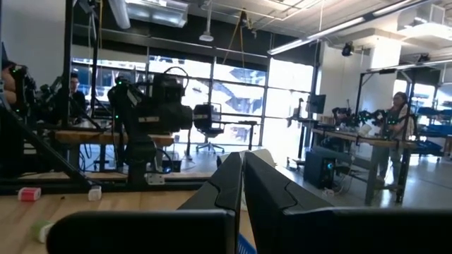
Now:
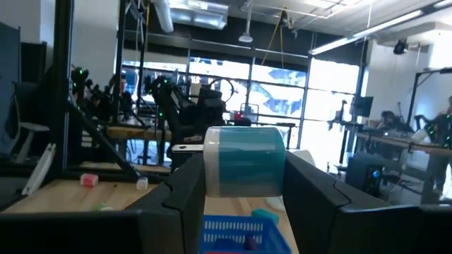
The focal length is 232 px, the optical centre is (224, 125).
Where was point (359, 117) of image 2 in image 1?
[314, 114]
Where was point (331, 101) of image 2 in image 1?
[289, 99]
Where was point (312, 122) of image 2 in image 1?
[272, 119]
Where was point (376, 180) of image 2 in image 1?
[330, 172]
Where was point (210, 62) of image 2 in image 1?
[171, 61]
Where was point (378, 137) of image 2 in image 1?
[331, 132]
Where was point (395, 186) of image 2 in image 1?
[346, 176]
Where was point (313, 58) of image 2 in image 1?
[272, 58]
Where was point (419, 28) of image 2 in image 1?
[362, 33]
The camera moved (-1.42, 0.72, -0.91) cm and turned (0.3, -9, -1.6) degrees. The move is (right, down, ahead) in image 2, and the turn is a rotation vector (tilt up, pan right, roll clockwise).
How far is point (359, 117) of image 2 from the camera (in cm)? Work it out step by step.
Match in image 1: (314, 114)
Lens distortion: small
With the camera's turn undone = (314, 114) rotated by (-0.3, 9, 1.6) degrees = (359, 118)
Shift in y = 118 - 117 = 1 px, too small to triangulate
Estimated depth: about 361.7 cm
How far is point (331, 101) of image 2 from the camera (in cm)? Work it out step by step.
Match in image 1: (289, 99)
Lens distortion: small
With the camera's turn undone = (289, 99) rotated by (-0.3, 9, 1.6) degrees = (331, 101)
Shift in x = 331 - 331 = 0 px, too small to triangulate
Estimated depth: about 473.8 cm
